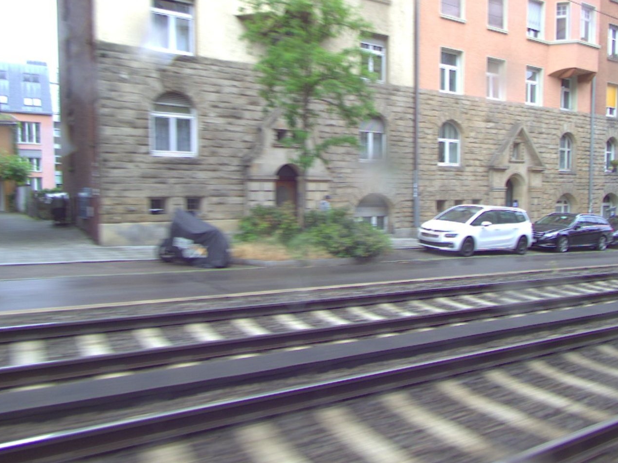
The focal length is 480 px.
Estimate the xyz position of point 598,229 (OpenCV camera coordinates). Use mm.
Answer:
(12200, -86, 20883)

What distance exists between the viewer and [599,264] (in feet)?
43.9

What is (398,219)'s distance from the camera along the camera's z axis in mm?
20962

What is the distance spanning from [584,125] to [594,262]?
18.4m

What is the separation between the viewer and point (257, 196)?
55.8ft

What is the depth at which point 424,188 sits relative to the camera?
71.3ft

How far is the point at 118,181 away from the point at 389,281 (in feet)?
30.8

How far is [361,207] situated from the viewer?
805 inches

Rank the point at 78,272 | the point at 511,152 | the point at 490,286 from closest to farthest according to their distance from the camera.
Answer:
the point at 490,286
the point at 78,272
the point at 511,152

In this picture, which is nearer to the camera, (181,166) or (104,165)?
(104,165)

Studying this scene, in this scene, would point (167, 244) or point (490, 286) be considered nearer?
point (490, 286)

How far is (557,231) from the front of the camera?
19211 millimetres

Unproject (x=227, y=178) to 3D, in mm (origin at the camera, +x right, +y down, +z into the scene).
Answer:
(-2835, -1780, 16581)

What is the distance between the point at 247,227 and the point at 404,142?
387 inches

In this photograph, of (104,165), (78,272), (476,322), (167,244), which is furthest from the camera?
(104,165)

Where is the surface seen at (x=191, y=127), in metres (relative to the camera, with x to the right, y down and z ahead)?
(-3.97, -3.37, 16.04)

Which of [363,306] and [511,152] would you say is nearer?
[363,306]

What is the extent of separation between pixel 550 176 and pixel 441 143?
27.3 ft

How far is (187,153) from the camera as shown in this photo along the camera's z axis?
16.0m

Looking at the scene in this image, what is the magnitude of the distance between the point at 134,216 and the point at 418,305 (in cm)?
998

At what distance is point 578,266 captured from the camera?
12794 millimetres

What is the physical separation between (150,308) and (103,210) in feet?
28.6

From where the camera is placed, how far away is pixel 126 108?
14.6 metres
